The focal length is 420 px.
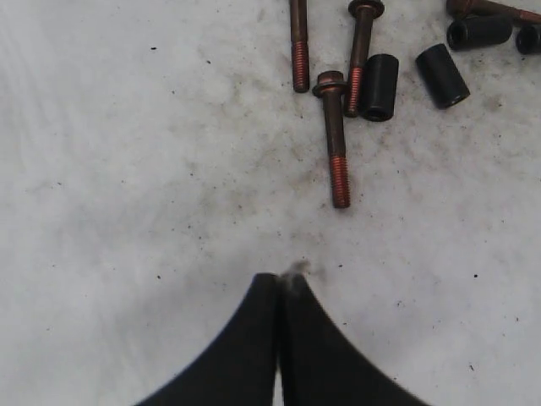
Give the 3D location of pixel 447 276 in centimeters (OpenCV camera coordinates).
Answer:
(9.5, 4.9, 22.6)

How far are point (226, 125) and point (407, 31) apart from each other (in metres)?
0.13

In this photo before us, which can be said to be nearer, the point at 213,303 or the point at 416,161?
the point at 213,303

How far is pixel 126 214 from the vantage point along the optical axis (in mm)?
203

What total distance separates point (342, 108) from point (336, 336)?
0.17 m

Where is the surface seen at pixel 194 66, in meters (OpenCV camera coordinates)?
(-0.041, -0.064, 0.227)

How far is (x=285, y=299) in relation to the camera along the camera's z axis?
3.84 inches

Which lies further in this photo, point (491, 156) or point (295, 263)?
point (491, 156)

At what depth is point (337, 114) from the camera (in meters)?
0.23

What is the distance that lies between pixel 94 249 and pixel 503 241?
0.711ft

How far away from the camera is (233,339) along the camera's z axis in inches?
3.17

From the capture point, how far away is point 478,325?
0.730 ft

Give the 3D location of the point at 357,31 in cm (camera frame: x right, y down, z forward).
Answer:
(4.9, -8.8, 24.0)

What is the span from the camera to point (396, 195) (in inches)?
9.10

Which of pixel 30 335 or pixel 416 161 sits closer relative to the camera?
pixel 30 335

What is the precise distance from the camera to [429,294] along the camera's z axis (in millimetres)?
222

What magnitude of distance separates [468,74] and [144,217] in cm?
20.8

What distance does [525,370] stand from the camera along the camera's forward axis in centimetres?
22.2

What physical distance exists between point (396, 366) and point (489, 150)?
0.14 meters

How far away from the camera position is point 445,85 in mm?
237

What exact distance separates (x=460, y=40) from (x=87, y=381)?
0.27 meters
